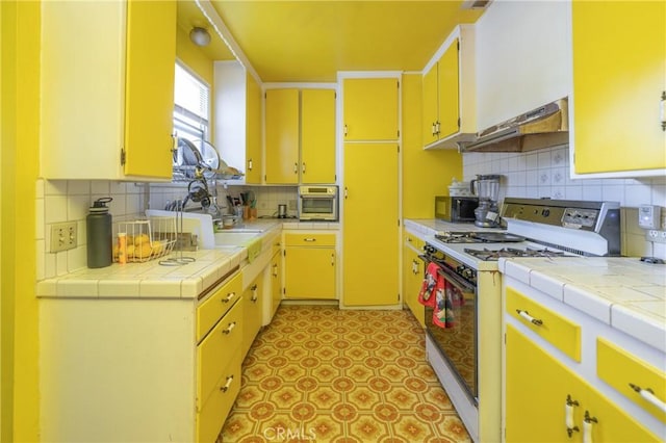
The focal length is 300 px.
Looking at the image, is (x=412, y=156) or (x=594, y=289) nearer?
(x=594, y=289)

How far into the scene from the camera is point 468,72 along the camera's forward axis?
235 cm

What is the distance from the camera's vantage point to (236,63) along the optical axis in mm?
2902

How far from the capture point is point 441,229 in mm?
2342

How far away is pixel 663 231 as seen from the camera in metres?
1.19

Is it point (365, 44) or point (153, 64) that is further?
point (365, 44)

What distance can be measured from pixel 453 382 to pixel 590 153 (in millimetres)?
1275

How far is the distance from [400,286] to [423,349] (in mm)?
850

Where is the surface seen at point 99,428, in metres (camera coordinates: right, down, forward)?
(-0.87, 0.77, 1.13)

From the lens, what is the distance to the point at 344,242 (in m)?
3.15

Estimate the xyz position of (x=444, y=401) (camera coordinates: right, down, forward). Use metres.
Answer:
(0.64, 1.04, 1.75)

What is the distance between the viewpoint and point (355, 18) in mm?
2211

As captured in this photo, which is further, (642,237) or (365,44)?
(365,44)

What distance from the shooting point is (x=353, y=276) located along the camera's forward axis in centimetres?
315

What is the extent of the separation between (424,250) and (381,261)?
1064 mm

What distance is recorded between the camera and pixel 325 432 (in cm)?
153

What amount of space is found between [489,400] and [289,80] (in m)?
3.29

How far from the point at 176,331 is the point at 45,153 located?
33.4 inches

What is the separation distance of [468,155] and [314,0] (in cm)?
197

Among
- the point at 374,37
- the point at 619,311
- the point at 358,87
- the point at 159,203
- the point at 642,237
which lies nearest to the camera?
the point at 619,311

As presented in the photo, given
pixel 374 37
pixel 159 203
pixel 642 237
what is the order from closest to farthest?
pixel 642 237 < pixel 159 203 < pixel 374 37

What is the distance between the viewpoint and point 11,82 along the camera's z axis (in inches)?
41.6

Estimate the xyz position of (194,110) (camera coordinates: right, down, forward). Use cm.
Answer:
(-118, -95, 259)
